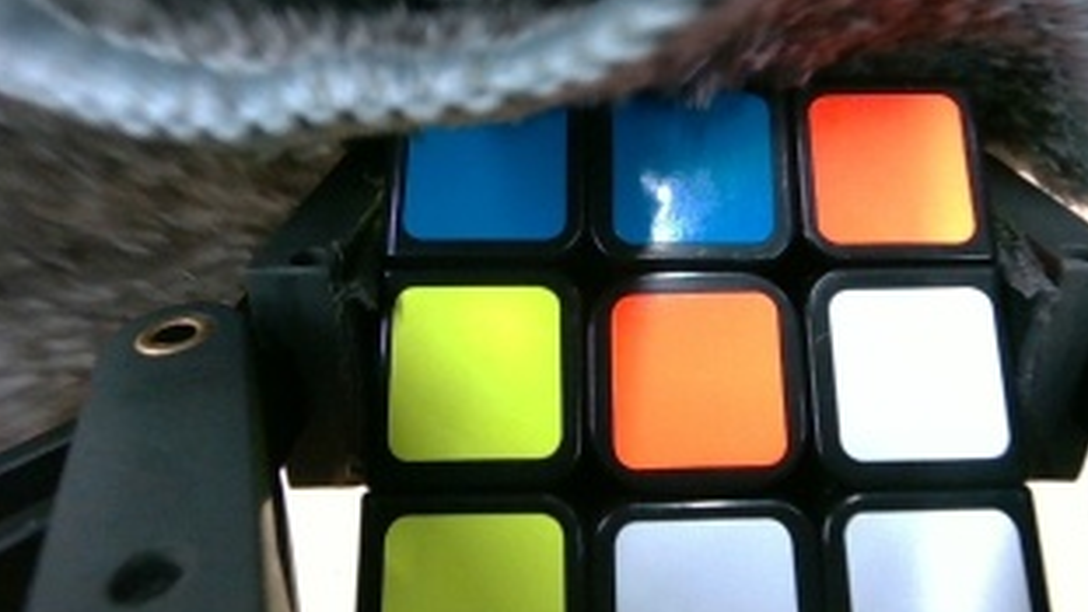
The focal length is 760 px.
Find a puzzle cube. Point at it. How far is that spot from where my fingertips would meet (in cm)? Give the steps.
Where the fingertips would meet: pixel (677, 246), depth ≈ 11.2 cm
Puzzle cube: pixel (690, 375), depth ≈ 7.7 cm
Forward = object depth − fingertip depth = 7.7 − 11.2 = -3.5 cm
Right of the fingertips ≈ -0.2 cm
Down from the fingertips ≈ 1.1 cm
Distance = √(forward² + right² + down²) = √((-3.5)² + (-0.2)² + 1.1²) = 3.7 cm
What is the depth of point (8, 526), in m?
0.062
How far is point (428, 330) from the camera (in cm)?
7.7
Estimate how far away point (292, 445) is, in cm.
7.7
